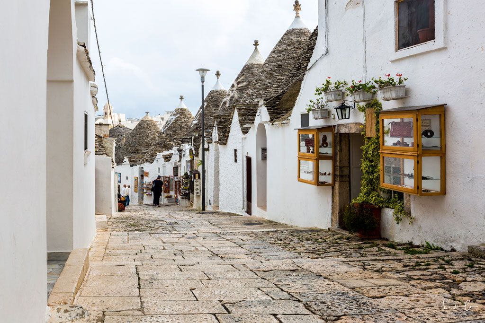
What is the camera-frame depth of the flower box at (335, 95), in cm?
878.9
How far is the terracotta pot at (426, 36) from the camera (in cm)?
660.0
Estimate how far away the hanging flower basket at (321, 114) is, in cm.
950.0
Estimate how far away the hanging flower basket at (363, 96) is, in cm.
776.6
